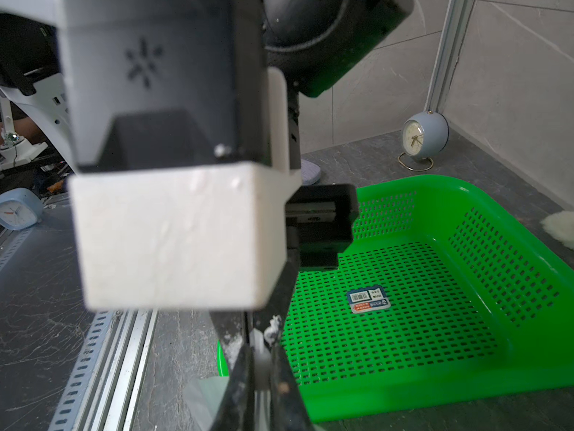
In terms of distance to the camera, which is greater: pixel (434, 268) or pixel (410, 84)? Pixel (410, 84).
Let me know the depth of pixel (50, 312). Approximately 44.5 cm.
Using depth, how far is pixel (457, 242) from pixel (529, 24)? Approximately 40.1 cm.
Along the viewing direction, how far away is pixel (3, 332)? Approximately 42.8 cm.
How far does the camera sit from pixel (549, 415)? Approximately 27.8 cm.
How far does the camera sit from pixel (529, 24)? Approximately 47.9 cm.
